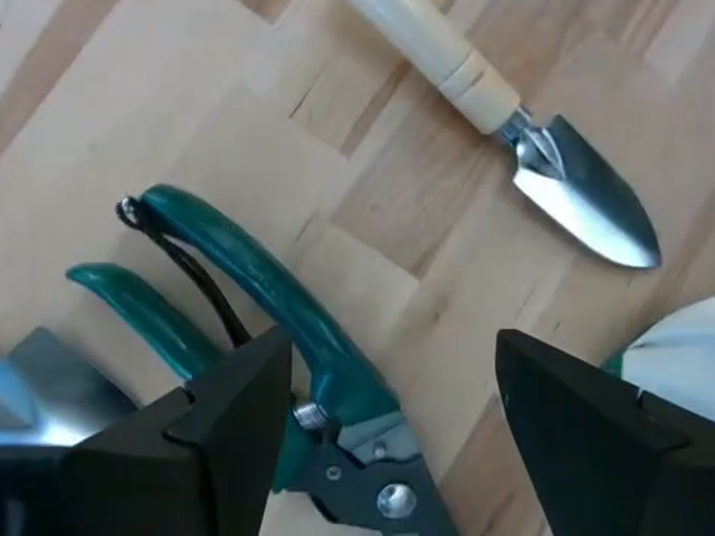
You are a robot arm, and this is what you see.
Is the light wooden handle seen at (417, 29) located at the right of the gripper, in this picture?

Yes

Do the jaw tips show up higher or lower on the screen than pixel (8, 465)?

Higher

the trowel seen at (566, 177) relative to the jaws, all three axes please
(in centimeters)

Right by 6.5 cm, up by 2.9 cm and forward by 7.1 cm

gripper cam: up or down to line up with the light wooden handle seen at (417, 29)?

Up

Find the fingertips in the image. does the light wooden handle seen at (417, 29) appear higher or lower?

Higher

